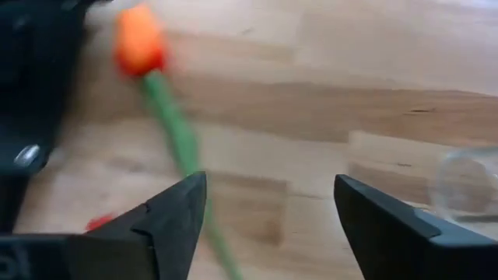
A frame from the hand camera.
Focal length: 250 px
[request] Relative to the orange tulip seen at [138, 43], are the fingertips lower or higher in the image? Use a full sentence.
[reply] The fingertips are lower in the image.
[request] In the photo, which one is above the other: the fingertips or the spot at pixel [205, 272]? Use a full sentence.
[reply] In the photo, the fingertips are above the spot at pixel [205, 272].
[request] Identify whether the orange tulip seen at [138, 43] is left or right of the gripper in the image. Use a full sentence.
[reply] To reach the orange tulip seen at [138, 43], the hand has to go left.
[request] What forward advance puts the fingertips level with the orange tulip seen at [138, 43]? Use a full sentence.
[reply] Looking down the gripper's axis, the fingertips are behind the orange tulip seen at [138, 43] by 8.1cm.
